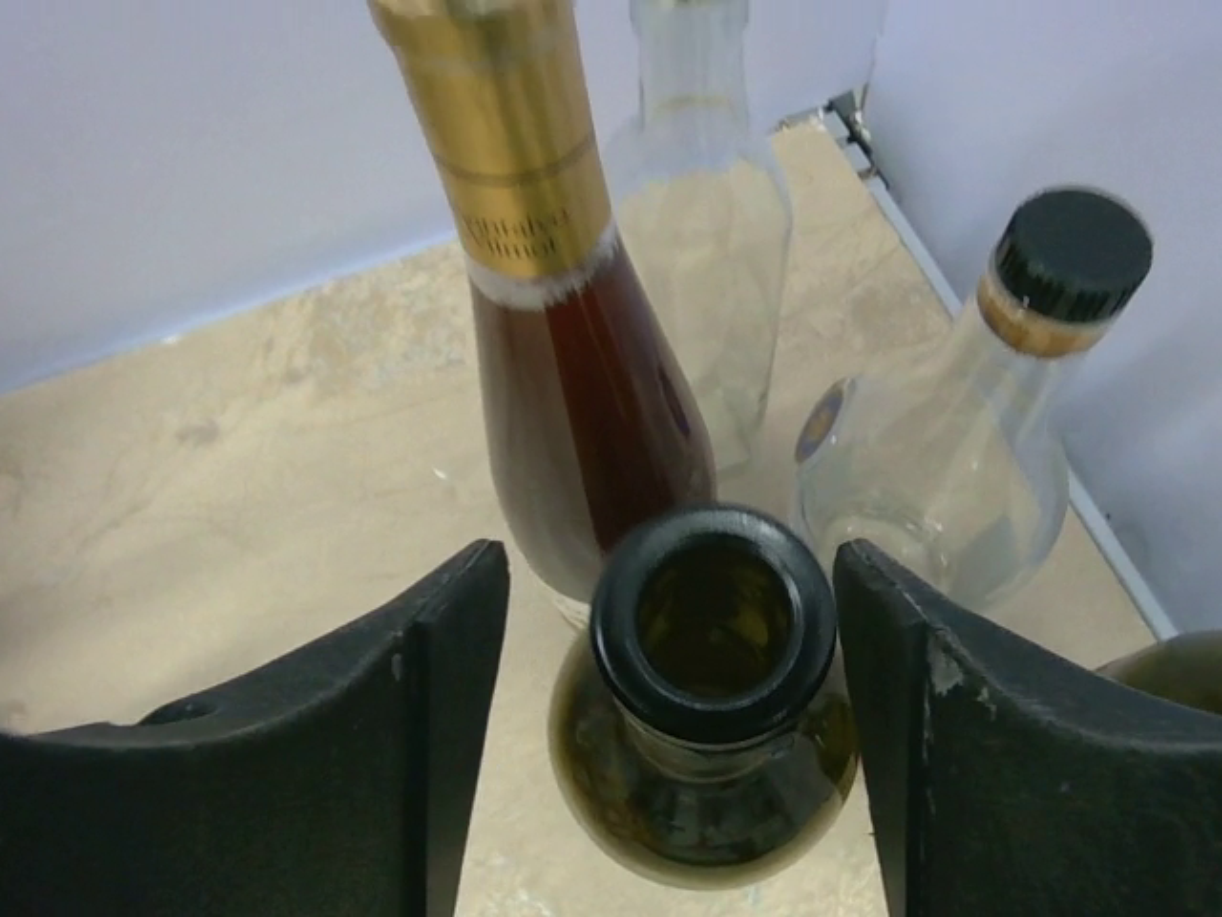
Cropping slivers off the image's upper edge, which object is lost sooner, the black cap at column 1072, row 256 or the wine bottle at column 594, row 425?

The black cap

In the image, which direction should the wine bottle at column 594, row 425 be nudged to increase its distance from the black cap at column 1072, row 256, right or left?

Left

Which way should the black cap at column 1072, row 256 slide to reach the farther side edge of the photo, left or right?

Left

